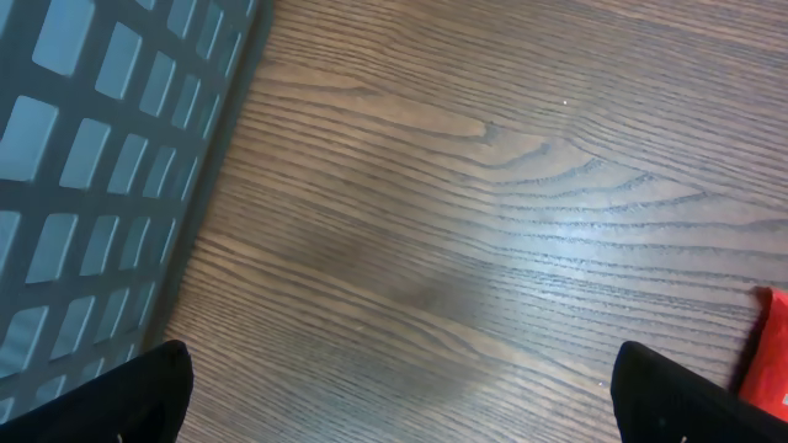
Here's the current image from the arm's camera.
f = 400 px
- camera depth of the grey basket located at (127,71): 0.150 metres
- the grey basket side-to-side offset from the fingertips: left: 0.101 metres
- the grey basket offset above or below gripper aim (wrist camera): up: 0.058 metres
